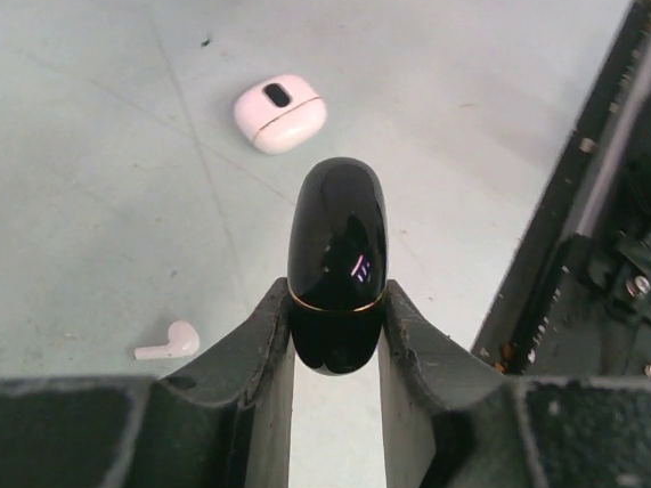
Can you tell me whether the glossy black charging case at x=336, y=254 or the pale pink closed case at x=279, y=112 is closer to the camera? The glossy black charging case, it seems.
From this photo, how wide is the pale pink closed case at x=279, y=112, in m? 0.053 m
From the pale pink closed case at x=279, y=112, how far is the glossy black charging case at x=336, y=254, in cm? Approximately 20.5 cm.
